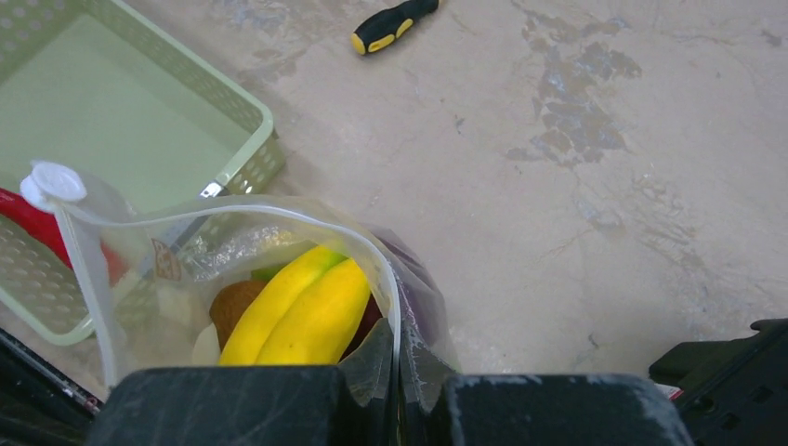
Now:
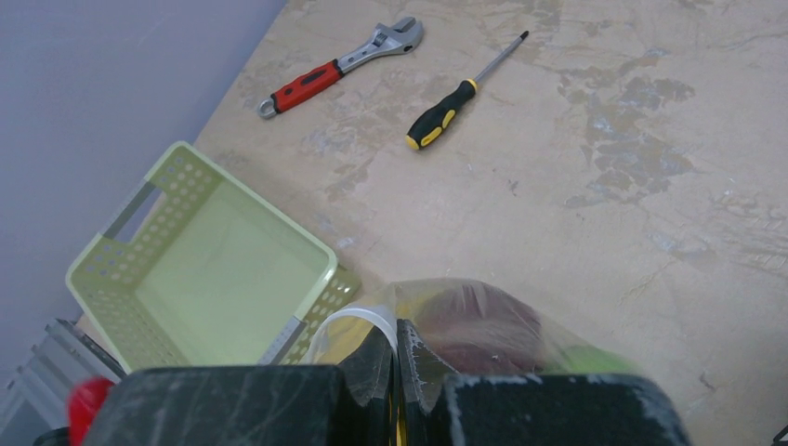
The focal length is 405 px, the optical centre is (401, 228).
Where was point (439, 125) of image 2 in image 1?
[393, 33]
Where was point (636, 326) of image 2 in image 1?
[547, 284]
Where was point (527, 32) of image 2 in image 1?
out of view
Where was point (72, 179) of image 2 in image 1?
out of view
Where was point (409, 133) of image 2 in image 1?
[357, 31]
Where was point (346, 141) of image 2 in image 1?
[273, 20]
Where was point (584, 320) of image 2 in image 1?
[503, 271]
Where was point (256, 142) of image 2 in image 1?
out of view
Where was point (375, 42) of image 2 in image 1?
out of view
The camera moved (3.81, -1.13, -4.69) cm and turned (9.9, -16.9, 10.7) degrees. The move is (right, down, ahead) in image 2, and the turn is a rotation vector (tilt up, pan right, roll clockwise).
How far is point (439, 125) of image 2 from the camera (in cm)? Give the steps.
In image 1: (393, 33)
Lens distortion: small
Corrected for the turn = (393, 33) rotated by (-9.9, 16.9, -10.7) degrees = (482, 103)
Parallax in x = 482 - 439 = 43 px
Pixels from centre = 482 - 401 = 81 px
Depth = (focal length * move right - pixels from centre * move ahead) / parallax = (405 * 3.81 - 81 * (-4.69)) / 43 = (1543.05 - (-379.89)) / 43 = 1922.94 / 43 = 44.7 cm
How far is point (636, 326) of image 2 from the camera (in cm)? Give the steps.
In image 1: (547, 284)
Lens distortion: small
Corrected for the turn = (547, 284) rotated by (-9.9, 16.9, -10.7) degrees = (730, 327)
Parallax in x = 730 - 636 = 94 px
Pixels from centre = 730 - 401 = 329 px
Depth = (focal length * move right - pixels from centre * move ahead) / parallax = (405 * 3.81 - 329 * (-4.69)) / 94 = (1543.05 - (-1543.01)) / 94 = 3086.06 / 94 = 32.8 cm
